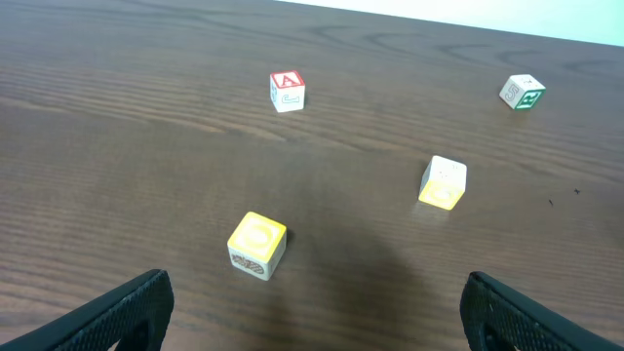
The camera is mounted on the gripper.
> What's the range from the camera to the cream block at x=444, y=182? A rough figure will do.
Maybe 258 millimeters.
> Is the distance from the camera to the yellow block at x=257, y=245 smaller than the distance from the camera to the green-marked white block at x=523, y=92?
yes
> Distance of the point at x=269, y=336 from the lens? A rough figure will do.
Its depth is about 198 millimeters.
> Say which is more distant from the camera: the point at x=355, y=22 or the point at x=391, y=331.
That would be the point at x=355, y=22.
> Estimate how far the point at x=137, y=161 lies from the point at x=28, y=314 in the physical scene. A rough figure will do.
Roughly 133 millimeters.
